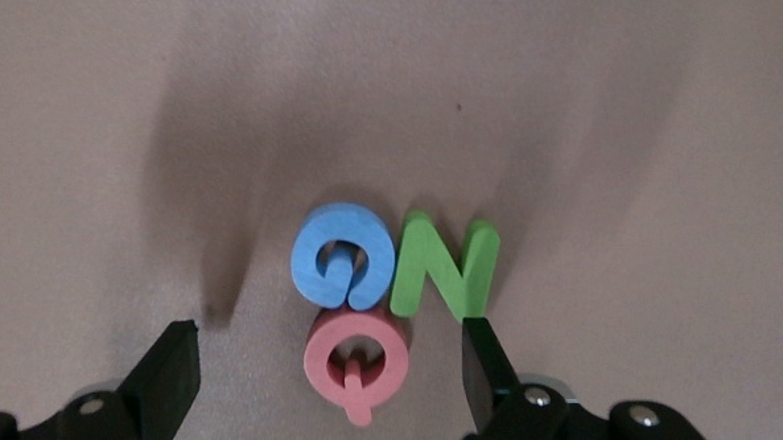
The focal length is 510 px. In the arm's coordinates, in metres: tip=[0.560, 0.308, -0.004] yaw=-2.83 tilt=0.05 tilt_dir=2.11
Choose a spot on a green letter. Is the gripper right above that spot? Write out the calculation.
Green letter: pixel (423, 254)
Where the gripper would land: (329, 333)
Gap right in the picture ≈ 0.029 m
Gap up in the picture ≈ 0.029 m
Picture right, in the arm's axes = (cos(yaw), sin(yaw)) = (cos(-2.83), sin(-2.83)) = (-0.952, -0.307)
Picture up, in the arm's axes = (-sin(yaw), cos(yaw)) = (0.307, -0.952)
Move = gap right × picture right + gap up × picture up = 0.029 × (-0.952, -0.307) + 0.029 × (0.307, -0.952) = (-0.019, -0.037) m
Goal = tip + move = (0.560, 0.308) + (-0.019, -0.037) = (0.541, 0.271) m
Length of the move = √((-0.019)² + (-0.037)²) = 0.042 m
Lined up (within 0.02 m)? 0.042 ≥ 0.02, so no
